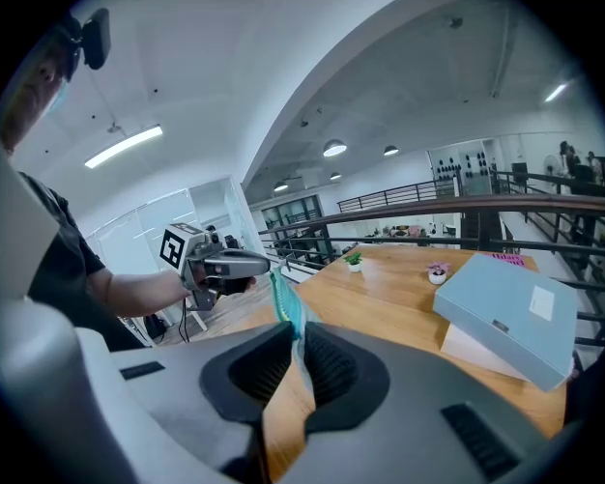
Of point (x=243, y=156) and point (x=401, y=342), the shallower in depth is point (x=401, y=342).
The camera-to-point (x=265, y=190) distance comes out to 18 ft.
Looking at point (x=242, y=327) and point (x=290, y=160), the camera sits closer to point (x=242, y=327).
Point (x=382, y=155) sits 16 ft from the camera.
